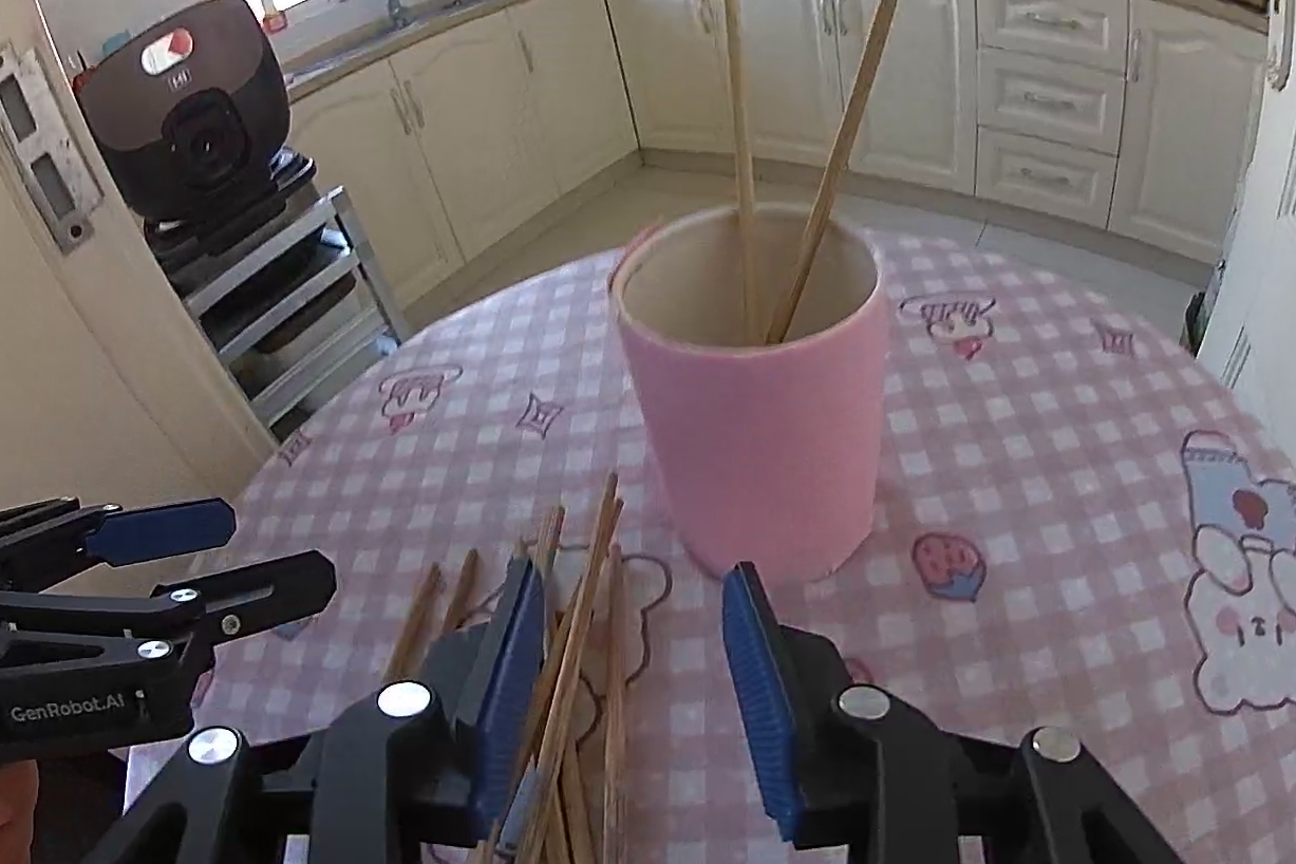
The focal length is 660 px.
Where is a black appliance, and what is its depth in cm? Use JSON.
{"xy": [200, 118], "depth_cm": 62.0}
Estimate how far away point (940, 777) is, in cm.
6.3
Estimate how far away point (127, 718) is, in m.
0.09
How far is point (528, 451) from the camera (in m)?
0.30
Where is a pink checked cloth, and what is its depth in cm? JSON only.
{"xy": [1106, 468], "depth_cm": 21.8}
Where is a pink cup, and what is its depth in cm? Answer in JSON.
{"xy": [759, 416], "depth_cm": 16.5}
